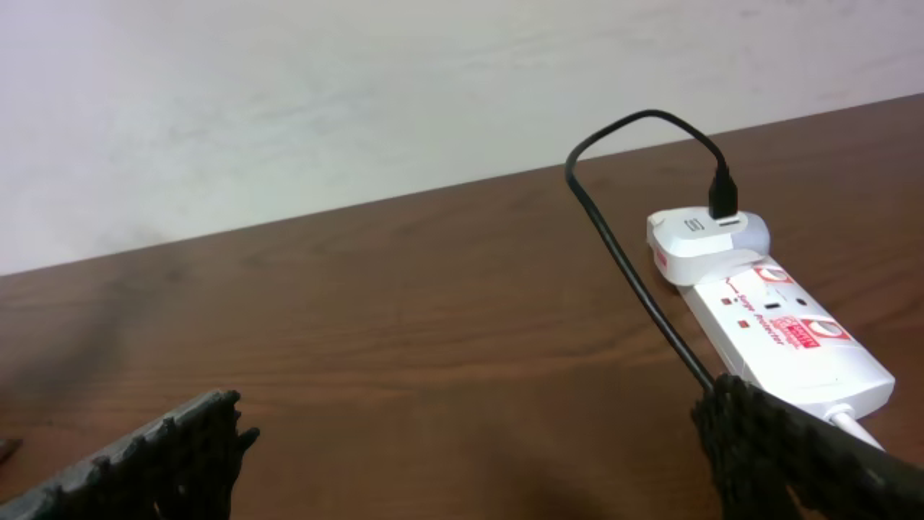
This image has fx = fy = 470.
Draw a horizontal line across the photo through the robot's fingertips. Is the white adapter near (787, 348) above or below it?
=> above
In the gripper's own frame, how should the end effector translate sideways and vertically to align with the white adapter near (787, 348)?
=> 18.3 cm to the right, 8.2 cm down
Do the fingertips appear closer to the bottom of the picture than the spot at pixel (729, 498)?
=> no
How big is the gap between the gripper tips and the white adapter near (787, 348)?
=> 24.7 cm
